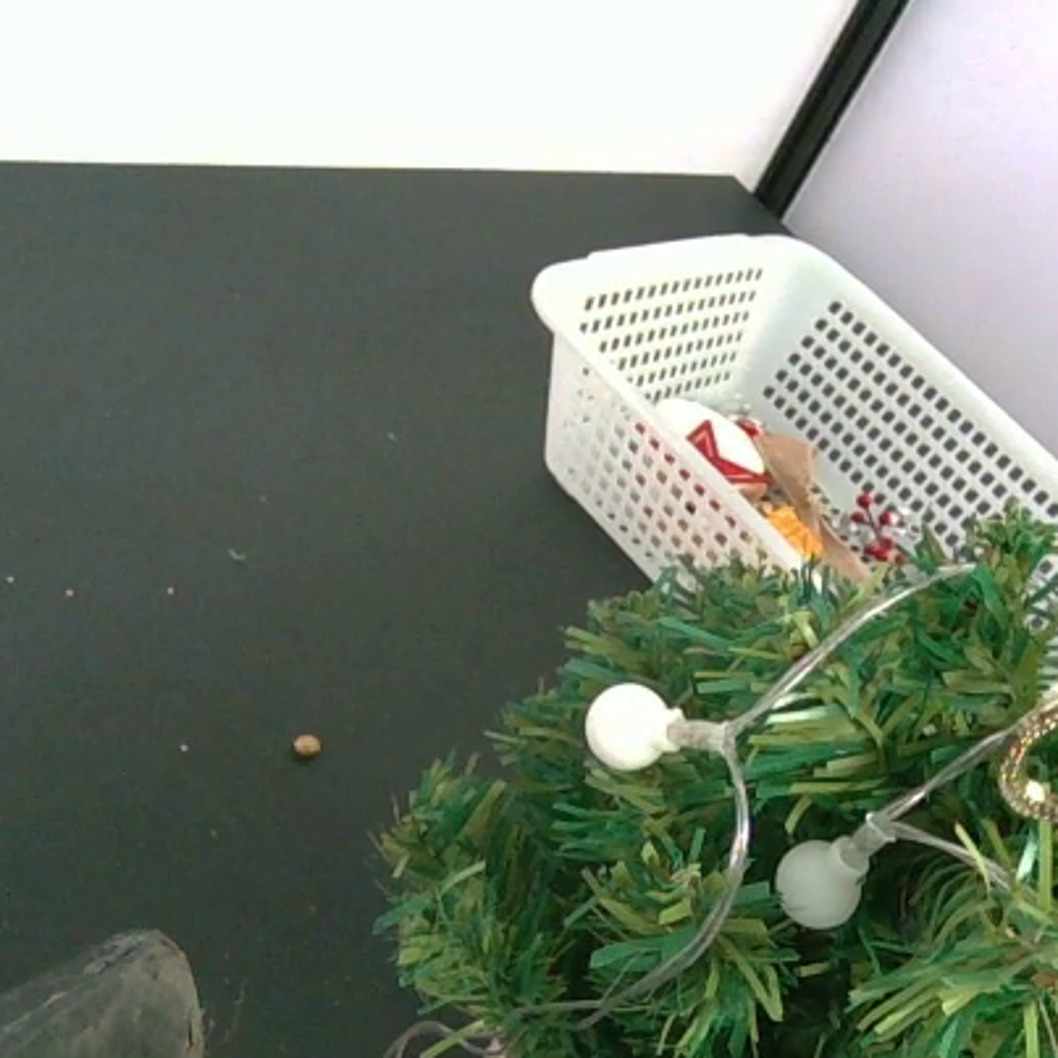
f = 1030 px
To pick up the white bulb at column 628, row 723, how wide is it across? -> about 1.5 centimeters
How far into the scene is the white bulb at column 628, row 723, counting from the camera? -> about 18.2 centimeters
